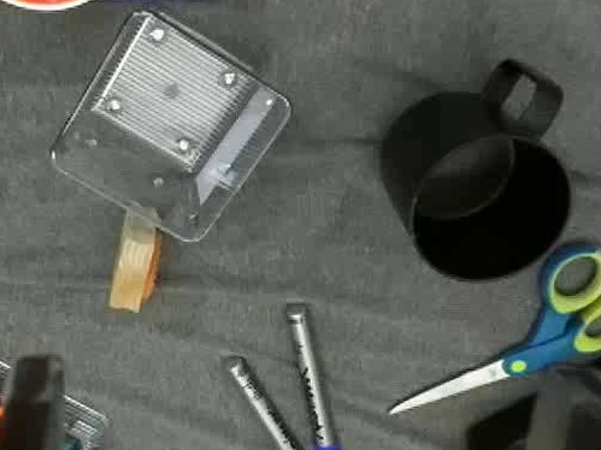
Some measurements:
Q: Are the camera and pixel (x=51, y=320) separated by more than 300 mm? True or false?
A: True.
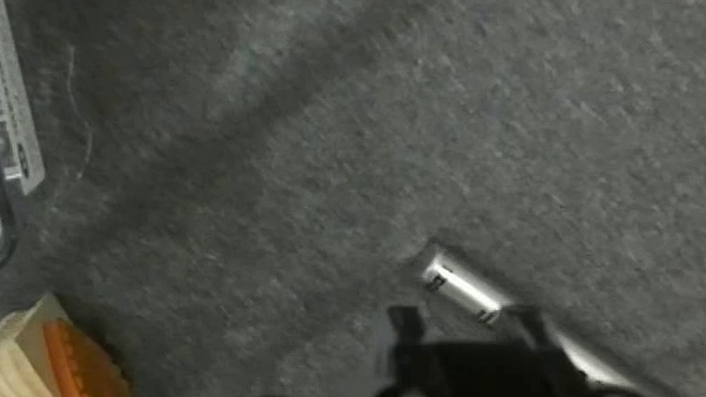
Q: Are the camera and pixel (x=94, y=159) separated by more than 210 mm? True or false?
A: True.
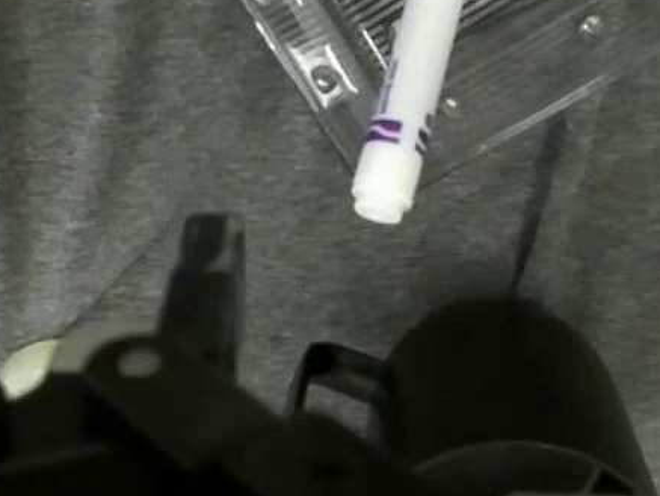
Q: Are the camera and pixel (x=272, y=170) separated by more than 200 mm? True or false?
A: True.
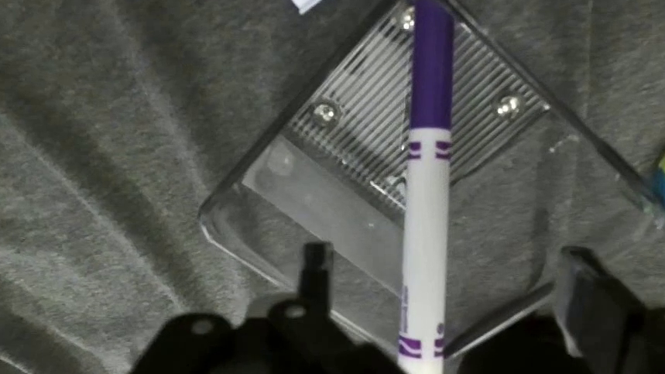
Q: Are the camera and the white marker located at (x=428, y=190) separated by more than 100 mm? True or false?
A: True.
